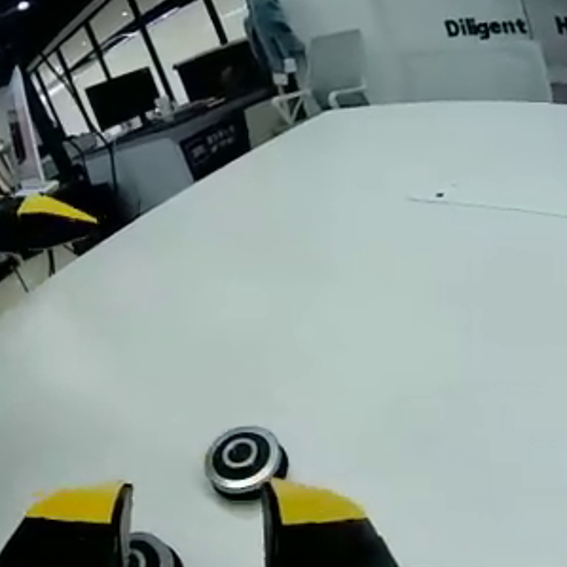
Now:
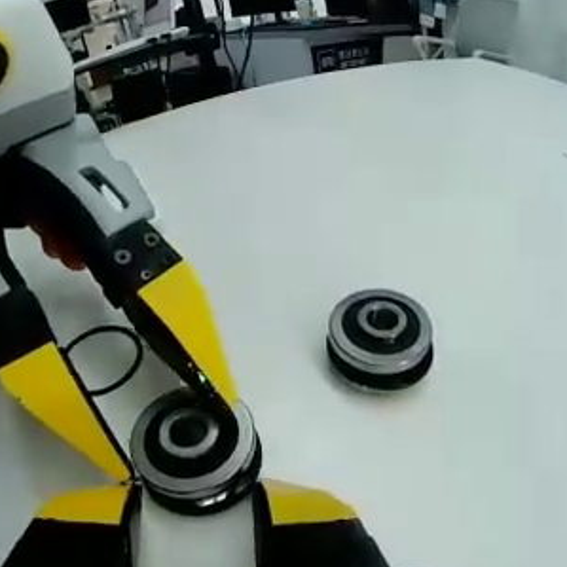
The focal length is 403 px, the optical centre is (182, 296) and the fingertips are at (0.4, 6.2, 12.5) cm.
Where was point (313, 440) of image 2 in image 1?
[213, 546]
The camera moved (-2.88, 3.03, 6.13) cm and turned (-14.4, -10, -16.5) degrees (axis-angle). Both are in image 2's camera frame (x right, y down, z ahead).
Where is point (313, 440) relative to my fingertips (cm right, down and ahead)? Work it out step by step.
In image 1: (213, 546)
Lens distortion: too large to triangulate
Depth ~ 13.1 cm
Right of the camera ~ 4.6 cm
Down from the camera ~ 5.1 cm
Offset = (right, down, depth) - fingertips = (4.6, 5.1, 13.1) - (0.4, 6.2, 12.5) = (4.2, -1.1, 0.6) cm
Between the fingers? maybe
